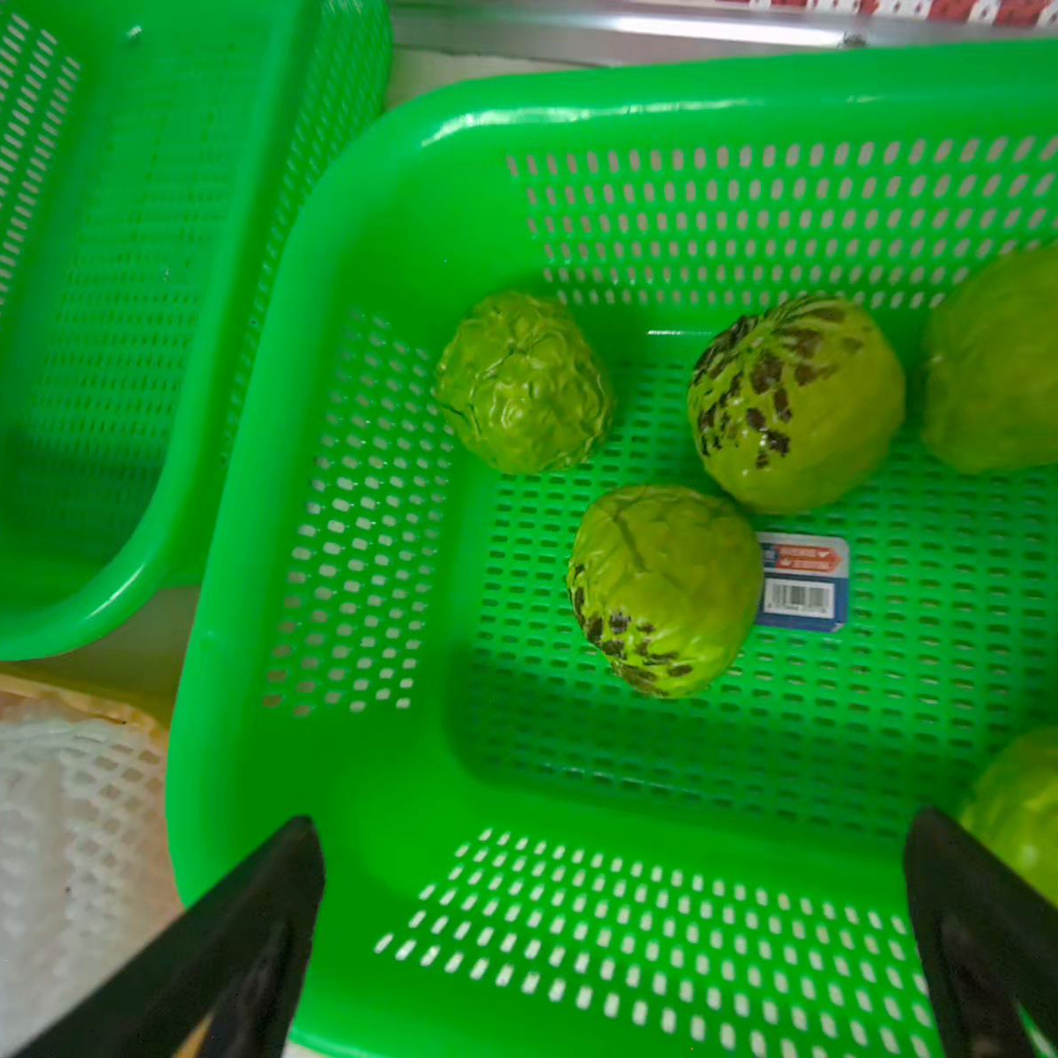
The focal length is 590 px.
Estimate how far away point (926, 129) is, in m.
0.169
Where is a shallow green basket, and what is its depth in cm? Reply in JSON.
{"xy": [615, 872], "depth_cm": 20.6}
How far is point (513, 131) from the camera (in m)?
0.194
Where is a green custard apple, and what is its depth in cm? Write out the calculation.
Pixel: (668, 570)
Opposite edges: (569, 567), (756, 614)
Size in pixels = √((756 − 569)² + (614 − 567)²) = 193 px
Actual size ≈ 6.2 cm
Distance from the camera = focal length × actual size ÷ size in pixels = 590 × 6.2 ÷ 193 = 19.0 cm
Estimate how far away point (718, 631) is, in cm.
18.1
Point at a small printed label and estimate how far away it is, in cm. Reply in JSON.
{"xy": [803, 600], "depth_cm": 23.2}
